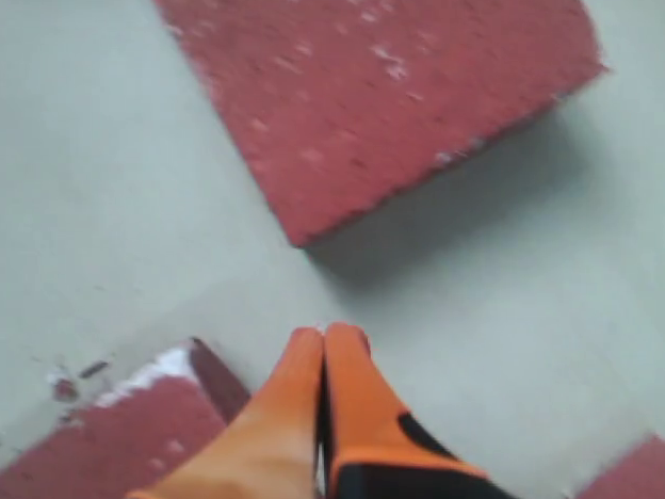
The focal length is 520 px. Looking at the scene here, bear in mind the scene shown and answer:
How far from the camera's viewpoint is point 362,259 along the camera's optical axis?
0.212 m

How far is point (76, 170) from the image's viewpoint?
0.214 metres

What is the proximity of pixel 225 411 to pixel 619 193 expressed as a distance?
6.78 inches

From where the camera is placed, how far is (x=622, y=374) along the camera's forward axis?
0.693ft

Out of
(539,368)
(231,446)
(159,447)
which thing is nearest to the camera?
(231,446)

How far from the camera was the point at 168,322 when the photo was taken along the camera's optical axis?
213 mm

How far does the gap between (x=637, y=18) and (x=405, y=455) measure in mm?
222

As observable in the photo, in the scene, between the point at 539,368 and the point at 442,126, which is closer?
the point at 442,126

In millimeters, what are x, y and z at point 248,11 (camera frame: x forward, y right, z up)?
(167, -27, 77)

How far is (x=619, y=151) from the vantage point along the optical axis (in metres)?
0.214

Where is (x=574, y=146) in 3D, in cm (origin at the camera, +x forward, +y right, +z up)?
(21.3, 9.8, 4.2)

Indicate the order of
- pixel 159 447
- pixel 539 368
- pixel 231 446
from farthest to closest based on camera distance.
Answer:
1. pixel 539 368
2. pixel 159 447
3. pixel 231 446

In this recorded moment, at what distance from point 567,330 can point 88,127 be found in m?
0.209

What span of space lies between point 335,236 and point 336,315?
0.104 ft

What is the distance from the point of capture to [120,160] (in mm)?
214

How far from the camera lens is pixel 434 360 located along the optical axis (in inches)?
8.27

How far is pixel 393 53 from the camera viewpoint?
0.166 metres

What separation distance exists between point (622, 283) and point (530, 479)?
8.5 centimetres

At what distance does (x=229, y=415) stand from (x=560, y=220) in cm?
14.6

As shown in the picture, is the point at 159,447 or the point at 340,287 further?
the point at 340,287

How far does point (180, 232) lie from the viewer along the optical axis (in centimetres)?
21.3

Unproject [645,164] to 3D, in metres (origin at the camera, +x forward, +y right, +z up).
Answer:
(0.214, 0.127, 0.034)
